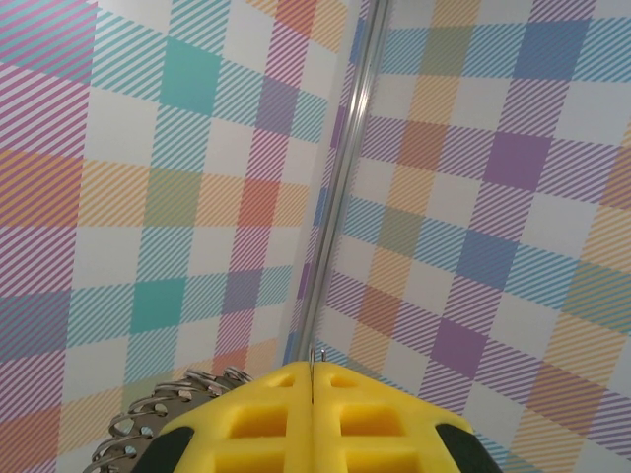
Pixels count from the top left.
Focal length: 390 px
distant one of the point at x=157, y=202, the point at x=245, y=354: the point at x=245, y=354
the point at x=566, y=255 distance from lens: 60.8 cm
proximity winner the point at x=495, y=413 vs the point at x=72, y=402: the point at x=72, y=402
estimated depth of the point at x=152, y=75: 50.8 cm
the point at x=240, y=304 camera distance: 76.4 cm
